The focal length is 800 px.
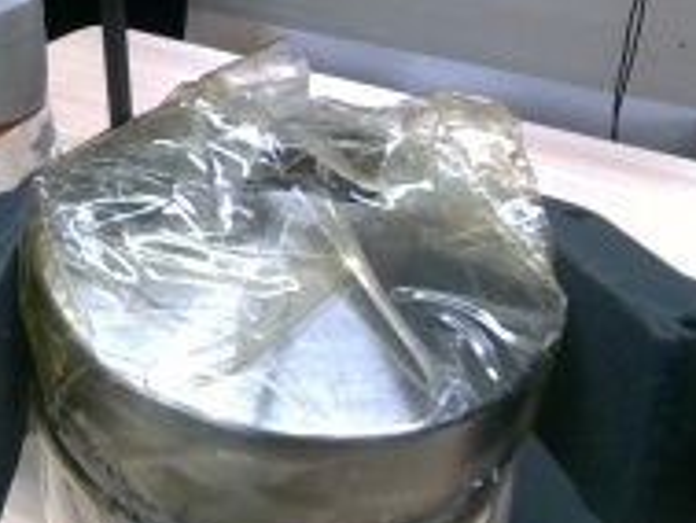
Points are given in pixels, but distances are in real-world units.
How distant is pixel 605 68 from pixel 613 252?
1.736 m

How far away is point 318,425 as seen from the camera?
6.7 cm

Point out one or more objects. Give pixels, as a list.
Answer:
- glass jar (289,307)

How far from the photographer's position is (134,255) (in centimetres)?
7.8

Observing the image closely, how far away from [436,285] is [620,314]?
0.017 meters

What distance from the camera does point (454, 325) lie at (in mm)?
78

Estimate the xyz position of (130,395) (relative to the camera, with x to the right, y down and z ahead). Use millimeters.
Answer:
(-18, 11, 67)

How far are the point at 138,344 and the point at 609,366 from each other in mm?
45

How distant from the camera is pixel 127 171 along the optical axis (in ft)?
0.288

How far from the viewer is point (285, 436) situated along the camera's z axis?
0.066 meters

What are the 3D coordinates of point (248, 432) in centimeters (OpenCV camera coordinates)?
(-0.8, 1.4, 6.5)

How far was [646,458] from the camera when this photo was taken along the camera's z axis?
0.079 meters

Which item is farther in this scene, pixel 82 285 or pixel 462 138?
pixel 462 138

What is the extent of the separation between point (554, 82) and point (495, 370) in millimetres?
1788

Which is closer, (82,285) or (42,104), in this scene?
(82,285)

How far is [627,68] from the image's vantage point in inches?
66.51

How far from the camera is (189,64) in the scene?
0.651 m
